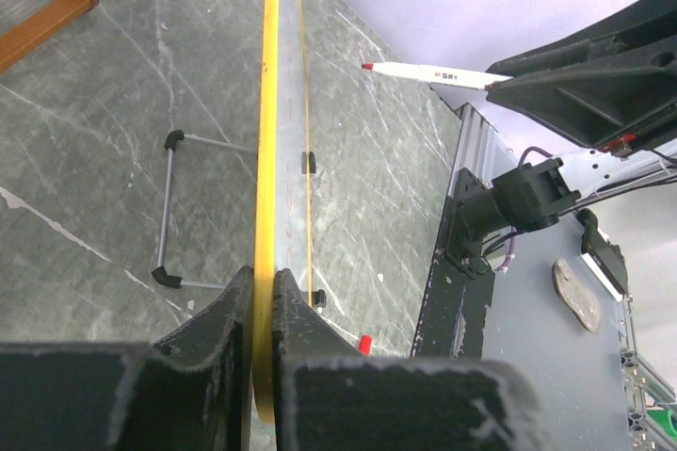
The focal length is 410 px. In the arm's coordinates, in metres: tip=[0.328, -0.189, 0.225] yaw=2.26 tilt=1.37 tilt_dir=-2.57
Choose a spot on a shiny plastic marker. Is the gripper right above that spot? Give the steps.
Shiny plastic marker: at (433, 74)
Where the gripper would land: (135, 352)
Offset right in the picture ≈ 0.101 m
Offset up in the picture ≈ 0.141 m
Picture right, in the arm's axes = (cos(yaw), sin(yaw)) = (cos(2.26), sin(2.26)) = (-0.636, 0.772)
Picture up, in the arm's axes = (-sin(yaw), cos(yaw)) = (-0.772, -0.636)
Move = offset right × picture right + offset up × picture up = 0.101 × (-0.636, 0.772) + 0.141 × (-0.772, -0.636) = (-0.173, -0.012) m
Goal = tip + move = (0.328, -0.189) + (-0.173, -0.012) = (0.155, -0.201) m
Length of the move = √((-0.173)² + (-0.012)²) = 0.173 m
Lined up (within 0.02 m)? 0.173 ≥ 0.02, so no
